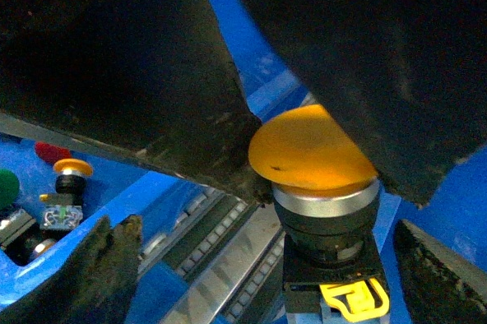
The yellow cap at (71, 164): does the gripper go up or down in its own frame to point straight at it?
Down.
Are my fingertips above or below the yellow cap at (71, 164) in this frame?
Below.
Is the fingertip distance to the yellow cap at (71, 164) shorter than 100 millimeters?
No.
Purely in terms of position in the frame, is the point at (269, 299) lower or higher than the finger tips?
Lower.
